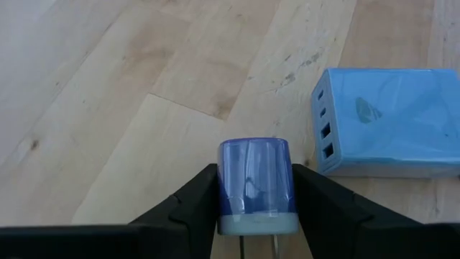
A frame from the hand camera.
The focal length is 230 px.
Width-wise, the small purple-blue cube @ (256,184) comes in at 26 millimeters.
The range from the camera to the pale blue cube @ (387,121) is 87 millimeters.
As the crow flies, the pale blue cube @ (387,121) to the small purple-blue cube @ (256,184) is 56 millimeters.
